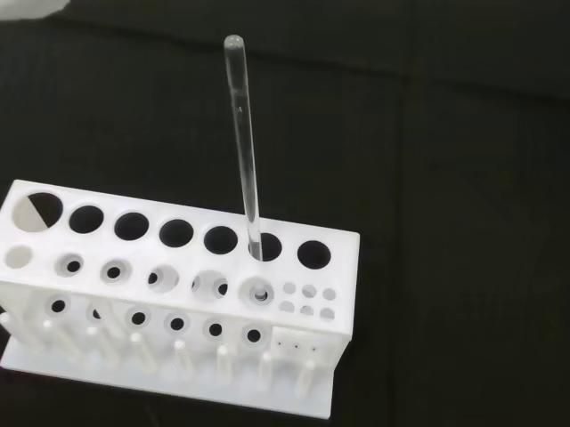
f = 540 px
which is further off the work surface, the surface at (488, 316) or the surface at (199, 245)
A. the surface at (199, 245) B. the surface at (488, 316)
A. the surface at (199, 245)
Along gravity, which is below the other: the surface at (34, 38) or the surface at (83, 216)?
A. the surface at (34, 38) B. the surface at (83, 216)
A. the surface at (34, 38)
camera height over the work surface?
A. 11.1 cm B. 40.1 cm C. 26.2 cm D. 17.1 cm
B. 40.1 cm
